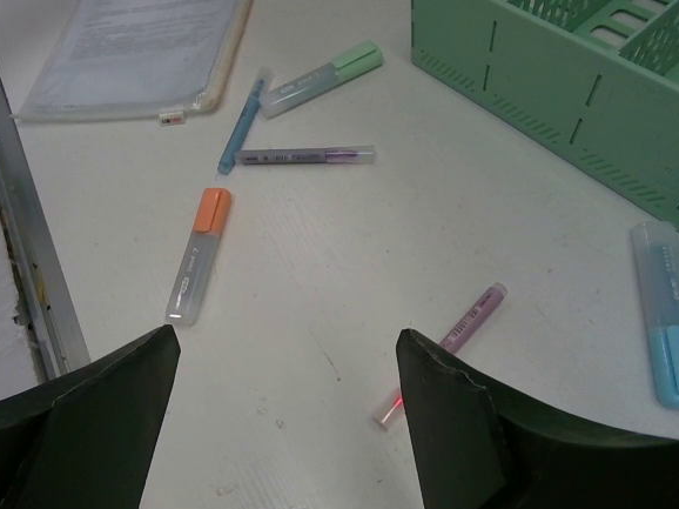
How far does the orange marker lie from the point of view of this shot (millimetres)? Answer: It's about 346 mm away.
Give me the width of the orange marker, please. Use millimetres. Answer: Best guess: 23 mm.
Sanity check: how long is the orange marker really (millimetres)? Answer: About 114 mm, I think.
